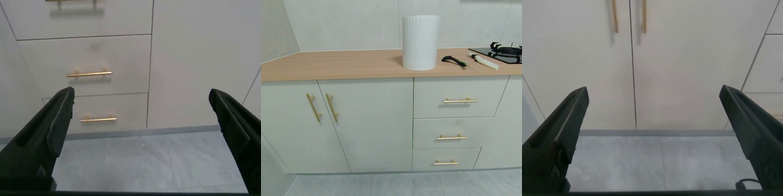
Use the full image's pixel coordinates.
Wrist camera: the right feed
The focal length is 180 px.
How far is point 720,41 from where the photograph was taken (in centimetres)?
56.8

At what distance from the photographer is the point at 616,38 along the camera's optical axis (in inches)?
21.42

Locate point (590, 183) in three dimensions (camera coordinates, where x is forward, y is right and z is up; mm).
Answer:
(714, -261, -358)

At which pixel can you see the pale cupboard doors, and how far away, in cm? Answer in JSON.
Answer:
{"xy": [686, 65], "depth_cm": 61.6}

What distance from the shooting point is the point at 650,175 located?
0.752 metres

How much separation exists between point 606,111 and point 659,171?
348 mm

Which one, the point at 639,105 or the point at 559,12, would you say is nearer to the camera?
the point at 559,12

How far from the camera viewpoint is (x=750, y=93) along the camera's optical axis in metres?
0.716

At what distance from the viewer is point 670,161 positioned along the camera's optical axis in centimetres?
80.2

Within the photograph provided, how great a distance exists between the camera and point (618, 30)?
1.745ft

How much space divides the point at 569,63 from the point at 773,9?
64.7 cm

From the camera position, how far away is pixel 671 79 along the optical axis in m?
0.649

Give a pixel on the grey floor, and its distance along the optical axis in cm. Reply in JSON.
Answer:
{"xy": [653, 157], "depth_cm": 81.7}

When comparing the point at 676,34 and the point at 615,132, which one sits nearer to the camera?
the point at 676,34

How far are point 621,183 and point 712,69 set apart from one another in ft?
1.885

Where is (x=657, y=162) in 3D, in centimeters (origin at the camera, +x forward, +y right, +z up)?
(80.0, 2.3, -29.5)

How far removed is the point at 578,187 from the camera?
27.42 inches

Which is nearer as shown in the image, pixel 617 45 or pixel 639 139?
pixel 617 45

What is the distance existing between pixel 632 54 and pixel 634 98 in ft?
0.601
